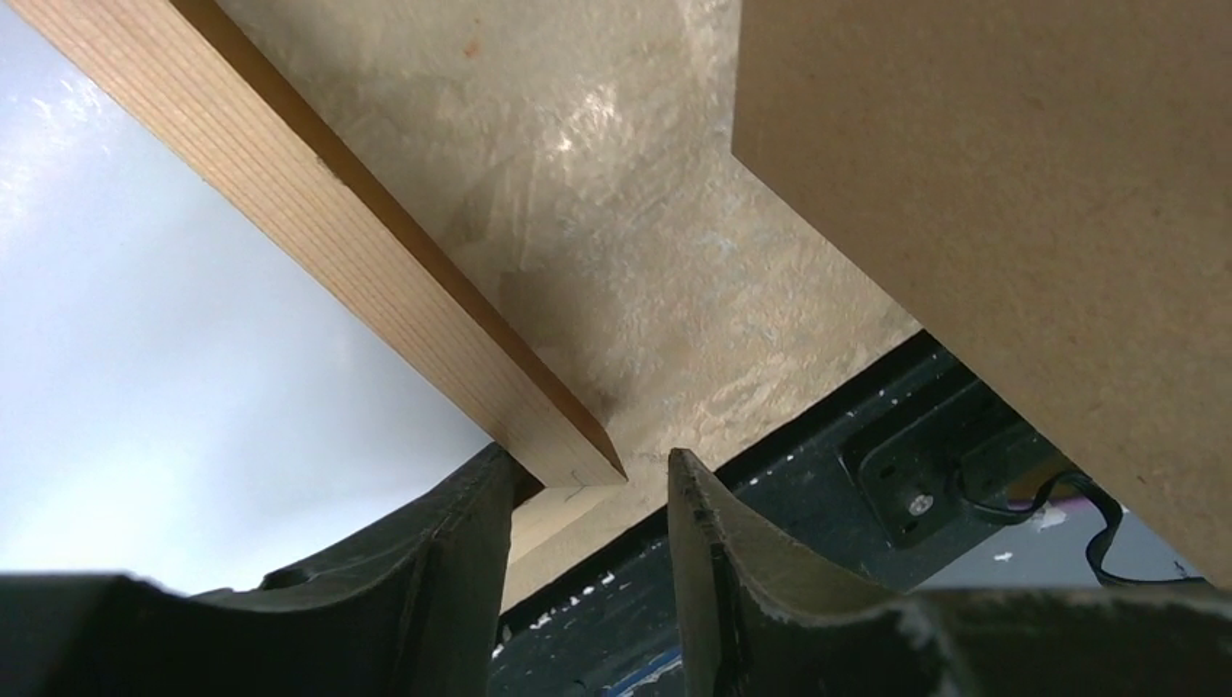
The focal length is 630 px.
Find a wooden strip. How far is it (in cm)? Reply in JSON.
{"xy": [164, 51], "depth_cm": 8.8}
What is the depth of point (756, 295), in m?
0.160
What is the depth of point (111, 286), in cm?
11.1
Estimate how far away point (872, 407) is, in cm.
20.3
